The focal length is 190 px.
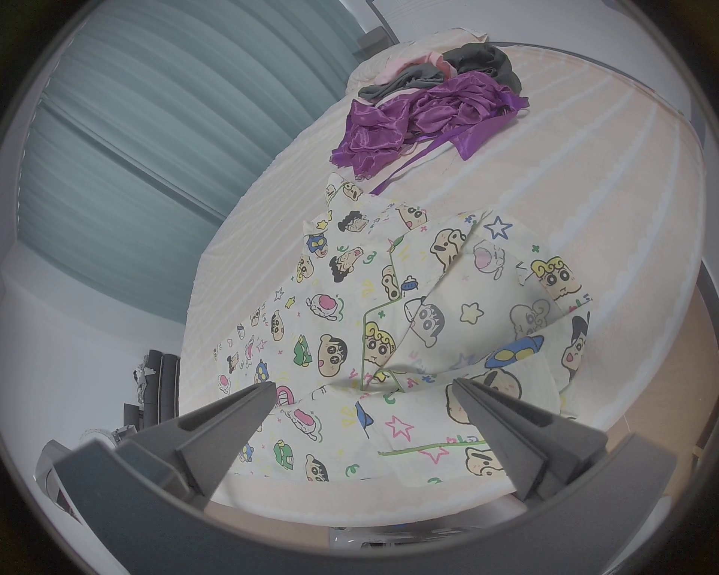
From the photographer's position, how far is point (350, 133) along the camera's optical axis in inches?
13.15

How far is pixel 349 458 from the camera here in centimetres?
16.5

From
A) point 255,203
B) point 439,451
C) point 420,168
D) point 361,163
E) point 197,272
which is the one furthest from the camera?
point 197,272

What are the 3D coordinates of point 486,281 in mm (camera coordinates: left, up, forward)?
(-126, 6, 171)

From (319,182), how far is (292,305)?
32.1 cm

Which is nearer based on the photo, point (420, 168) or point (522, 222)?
point (522, 222)

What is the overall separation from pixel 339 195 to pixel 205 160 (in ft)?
4.79

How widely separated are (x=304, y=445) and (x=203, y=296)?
0.86m

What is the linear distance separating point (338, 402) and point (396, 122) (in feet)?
1.35

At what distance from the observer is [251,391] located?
72mm

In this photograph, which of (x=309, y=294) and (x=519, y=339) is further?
(x=309, y=294)

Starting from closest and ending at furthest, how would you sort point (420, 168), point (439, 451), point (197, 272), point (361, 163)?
point (439, 451), point (420, 168), point (361, 163), point (197, 272)

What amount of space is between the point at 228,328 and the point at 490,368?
553 millimetres

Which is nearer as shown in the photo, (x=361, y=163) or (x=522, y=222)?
(x=522, y=222)

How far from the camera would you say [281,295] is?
0.34m

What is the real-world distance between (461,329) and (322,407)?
0.17m

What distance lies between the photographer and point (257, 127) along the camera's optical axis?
0.99 meters

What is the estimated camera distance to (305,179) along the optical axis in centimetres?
51.4

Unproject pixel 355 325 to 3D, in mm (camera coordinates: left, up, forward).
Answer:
(4, -46, 233)

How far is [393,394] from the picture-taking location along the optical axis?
0.14 metres

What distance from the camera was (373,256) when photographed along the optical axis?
9.98 inches

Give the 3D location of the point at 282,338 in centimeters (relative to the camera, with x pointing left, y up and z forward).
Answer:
(12.2, -8.2, 29.8)

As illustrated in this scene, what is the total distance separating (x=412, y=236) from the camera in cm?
21.8
